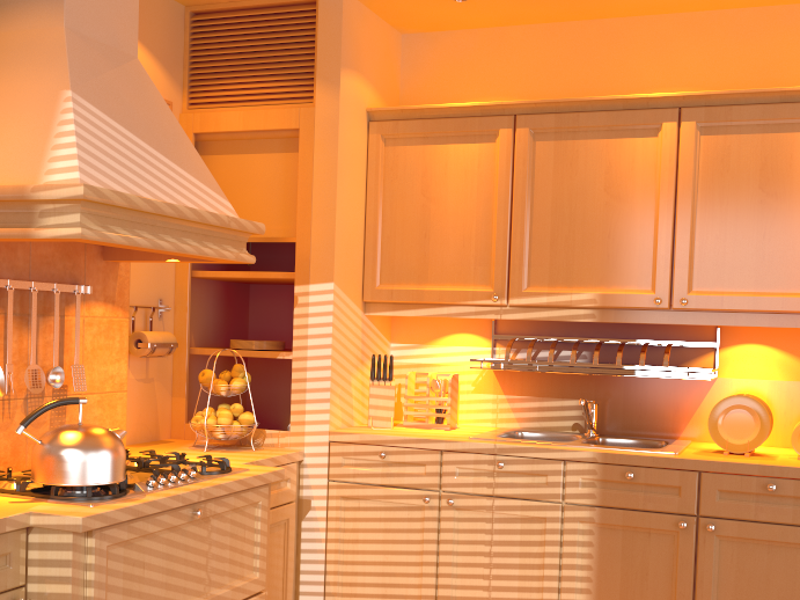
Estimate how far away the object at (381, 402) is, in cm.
407.5
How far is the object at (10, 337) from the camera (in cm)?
299.8
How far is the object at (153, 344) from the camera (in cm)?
385.8
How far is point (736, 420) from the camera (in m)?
3.535
